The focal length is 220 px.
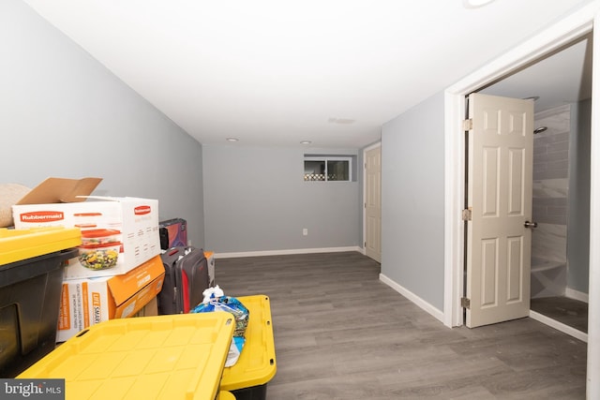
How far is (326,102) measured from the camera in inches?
93.4

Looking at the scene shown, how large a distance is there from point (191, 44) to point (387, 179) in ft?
8.64

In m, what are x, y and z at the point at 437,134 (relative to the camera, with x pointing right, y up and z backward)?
(1.36, 0.65, -2.17)

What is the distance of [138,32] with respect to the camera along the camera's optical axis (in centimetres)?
130

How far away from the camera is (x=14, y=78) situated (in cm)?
105

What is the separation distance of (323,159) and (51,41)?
4.17 metres

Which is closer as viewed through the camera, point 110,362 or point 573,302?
point 110,362

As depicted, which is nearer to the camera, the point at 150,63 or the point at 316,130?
the point at 150,63

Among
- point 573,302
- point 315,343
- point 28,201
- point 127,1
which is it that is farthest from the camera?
point 573,302

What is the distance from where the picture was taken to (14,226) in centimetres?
87

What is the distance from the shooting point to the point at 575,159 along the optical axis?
255 cm

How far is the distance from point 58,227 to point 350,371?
1847mm

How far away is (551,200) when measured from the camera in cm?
275

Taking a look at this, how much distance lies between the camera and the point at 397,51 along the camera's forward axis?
1510 mm

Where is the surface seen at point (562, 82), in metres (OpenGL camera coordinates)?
(2.38, 1.06, -1.99)

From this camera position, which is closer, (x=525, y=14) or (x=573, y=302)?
(x=525, y=14)

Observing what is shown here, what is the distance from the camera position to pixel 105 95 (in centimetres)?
164

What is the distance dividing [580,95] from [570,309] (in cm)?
221

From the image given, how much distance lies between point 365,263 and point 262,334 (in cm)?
305

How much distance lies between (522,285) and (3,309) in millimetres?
3404

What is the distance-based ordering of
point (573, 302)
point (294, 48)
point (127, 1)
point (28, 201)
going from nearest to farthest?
1. point (28, 201)
2. point (127, 1)
3. point (294, 48)
4. point (573, 302)

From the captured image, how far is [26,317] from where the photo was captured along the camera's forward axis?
2.19 feet

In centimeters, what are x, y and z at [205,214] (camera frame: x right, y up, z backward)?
(-187, -28, -438)
